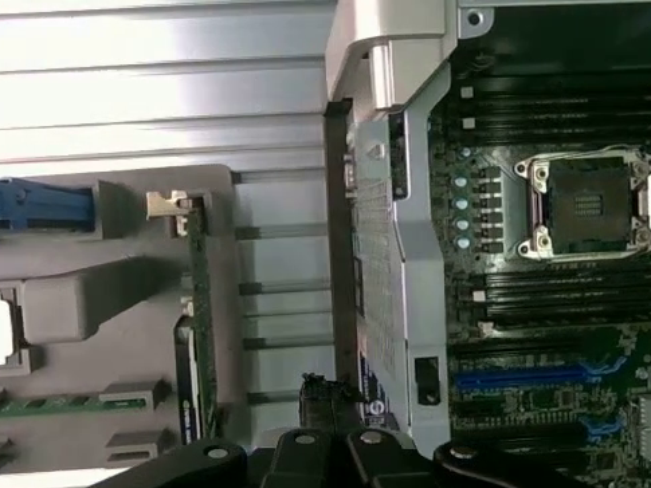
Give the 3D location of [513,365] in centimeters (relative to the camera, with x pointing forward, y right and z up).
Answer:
(37.2, 13.0, -8.4)

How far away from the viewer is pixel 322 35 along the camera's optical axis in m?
0.372

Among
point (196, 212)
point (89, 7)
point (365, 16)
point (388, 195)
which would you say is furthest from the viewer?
point (89, 7)

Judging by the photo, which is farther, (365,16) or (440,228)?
(440,228)

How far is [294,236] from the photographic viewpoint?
37.7 centimetres

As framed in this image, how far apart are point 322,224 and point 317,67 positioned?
0.111 m

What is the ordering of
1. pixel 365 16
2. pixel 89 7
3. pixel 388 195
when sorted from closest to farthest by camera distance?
pixel 365 16 → pixel 388 195 → pixel 89 7

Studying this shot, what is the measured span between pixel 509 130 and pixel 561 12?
0.142 meters

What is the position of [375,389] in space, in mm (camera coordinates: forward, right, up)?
(369, 34, -101)

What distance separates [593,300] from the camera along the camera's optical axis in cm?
37.3

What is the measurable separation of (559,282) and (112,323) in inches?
12.30

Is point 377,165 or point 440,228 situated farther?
point 440,228

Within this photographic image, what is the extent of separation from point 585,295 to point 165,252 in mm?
294

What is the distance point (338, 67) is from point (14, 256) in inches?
10.31

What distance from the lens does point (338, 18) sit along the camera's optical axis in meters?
0.244

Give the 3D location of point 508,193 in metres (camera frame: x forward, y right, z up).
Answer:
(0.367, 0.125, 0.035)

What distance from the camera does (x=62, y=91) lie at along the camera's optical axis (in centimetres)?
36.1

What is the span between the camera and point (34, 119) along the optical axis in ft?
1.184

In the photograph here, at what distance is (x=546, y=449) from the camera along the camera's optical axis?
0.376m

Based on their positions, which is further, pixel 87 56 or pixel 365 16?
pixel 87 56

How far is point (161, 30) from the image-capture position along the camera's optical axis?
364 millimetres

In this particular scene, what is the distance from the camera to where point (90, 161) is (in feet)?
1.200

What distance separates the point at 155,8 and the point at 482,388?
0.351 metres
